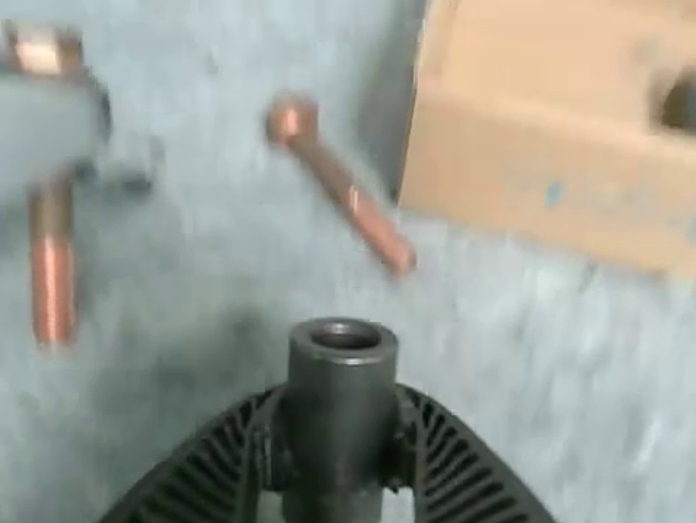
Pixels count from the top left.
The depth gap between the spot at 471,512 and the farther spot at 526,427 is 3.5 inches.
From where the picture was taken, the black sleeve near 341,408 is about 4.2 inches away.
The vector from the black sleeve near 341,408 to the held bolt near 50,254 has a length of 3.6 inches.
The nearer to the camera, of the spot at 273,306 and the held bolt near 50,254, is the held bolt near 50,254.
